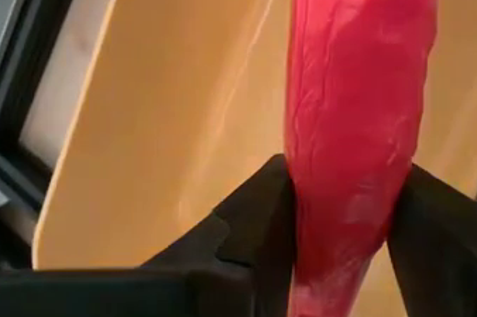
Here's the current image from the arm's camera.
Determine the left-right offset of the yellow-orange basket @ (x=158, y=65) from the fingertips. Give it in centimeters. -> 6.8 centimeters to the left
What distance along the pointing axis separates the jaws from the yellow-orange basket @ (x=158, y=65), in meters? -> 0.087 meters
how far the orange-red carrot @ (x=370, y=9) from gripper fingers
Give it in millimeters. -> 52 millimeters
